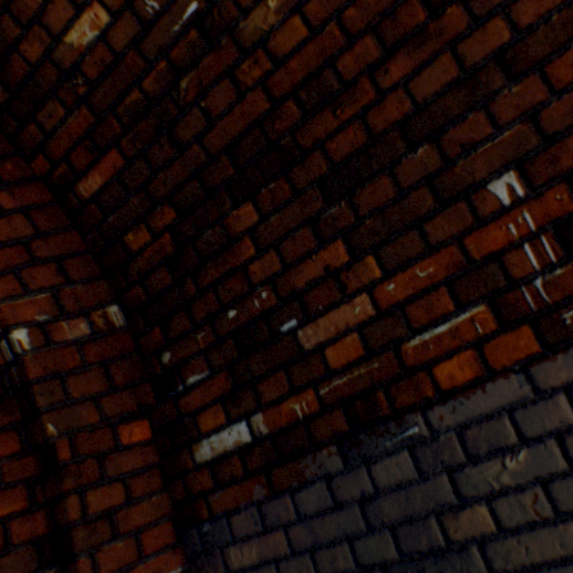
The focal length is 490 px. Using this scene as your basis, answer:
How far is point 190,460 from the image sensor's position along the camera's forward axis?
1.93 metres

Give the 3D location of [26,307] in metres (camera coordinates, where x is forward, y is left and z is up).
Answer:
(1.88, 0.88, -0.07)

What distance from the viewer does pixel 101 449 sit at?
73.0 inches

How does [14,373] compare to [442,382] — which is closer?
[442,382]

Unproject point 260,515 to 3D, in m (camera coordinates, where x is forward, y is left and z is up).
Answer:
(1.72, 0.07, -0.77)

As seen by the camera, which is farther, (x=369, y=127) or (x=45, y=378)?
(x=45, y=378)

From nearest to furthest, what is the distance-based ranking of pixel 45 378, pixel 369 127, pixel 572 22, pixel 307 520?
pixel 572 22 < pixel 369 127 < pixel 307 520 < pixel 45 378

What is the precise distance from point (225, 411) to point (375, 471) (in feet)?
2.00

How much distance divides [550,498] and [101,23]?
1.99 meters

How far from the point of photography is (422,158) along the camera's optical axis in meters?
1.33

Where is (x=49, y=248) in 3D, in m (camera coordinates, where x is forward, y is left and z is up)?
(2.03, 0.88, 0.15)

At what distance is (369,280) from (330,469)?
0.61m

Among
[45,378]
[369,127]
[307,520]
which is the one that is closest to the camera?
[369,127]

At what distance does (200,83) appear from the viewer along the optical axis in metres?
1.67

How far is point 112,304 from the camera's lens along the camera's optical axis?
210 cm

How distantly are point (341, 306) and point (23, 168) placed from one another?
143 centimetres

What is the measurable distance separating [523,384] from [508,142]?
0.63 meters

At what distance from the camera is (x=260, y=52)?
1536 millimetres

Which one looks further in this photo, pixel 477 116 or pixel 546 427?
pixel 477 116

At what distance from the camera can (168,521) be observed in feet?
6.24

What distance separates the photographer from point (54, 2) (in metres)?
1.75

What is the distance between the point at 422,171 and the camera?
1.33 metres

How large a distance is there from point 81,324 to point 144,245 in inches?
14.5
